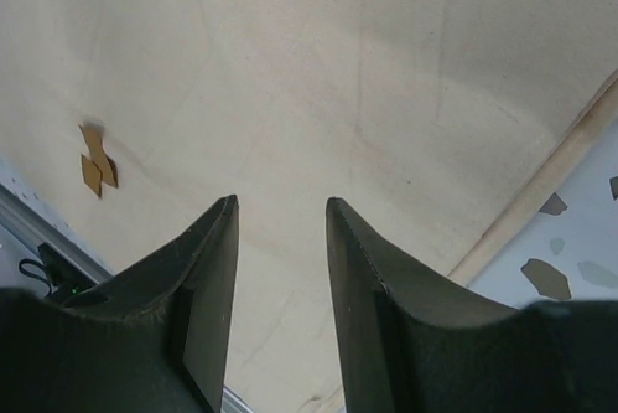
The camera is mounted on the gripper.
How far off are the gripper fingertips from the sheet at (x=382, y=25)? Answer: 8.5 centimeters
